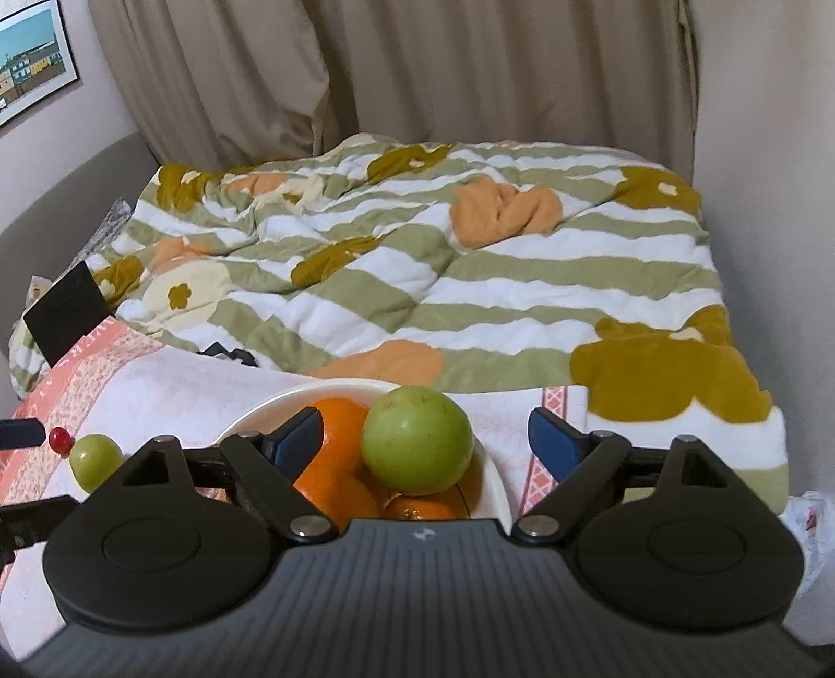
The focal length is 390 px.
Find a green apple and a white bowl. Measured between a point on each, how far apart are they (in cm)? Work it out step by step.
Green apple: pixel (416, 434), depth: about 16.4 cm
White bowl: pixel (482, 488), depth: about 18.0 cm
Difference in the image plane: about 4.7 cm
Depth difference = 18.0 - 16.4 = 1.6 cm
Distance = sqrt(difference in the image plane^2 + depth difference^2) = sqrt(4.7^2 + 1.6^2) = 5.0 cm
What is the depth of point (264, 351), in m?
0.551
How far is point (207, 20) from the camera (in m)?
0.904
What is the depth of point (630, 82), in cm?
89.0
